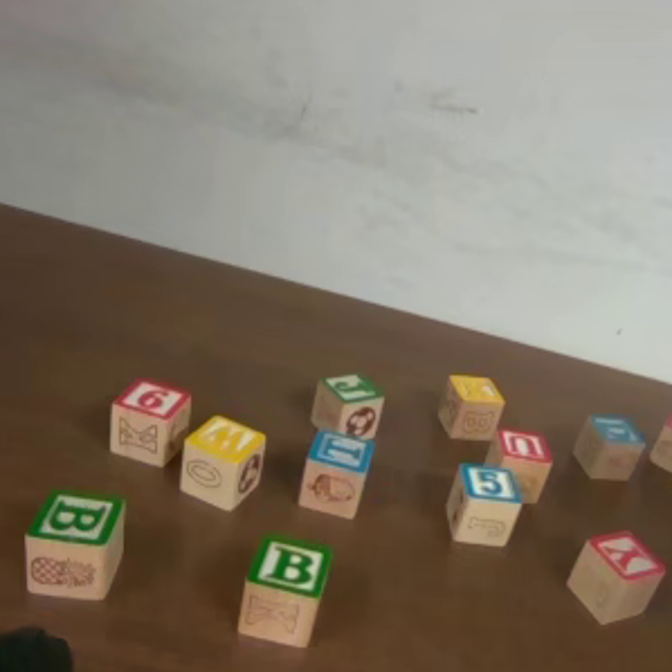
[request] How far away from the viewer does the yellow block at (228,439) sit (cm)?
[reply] approximately 36.2 cm
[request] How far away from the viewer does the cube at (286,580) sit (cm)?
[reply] approximately 29.2 cm
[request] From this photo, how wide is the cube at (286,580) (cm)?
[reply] approximately 3.0 cm
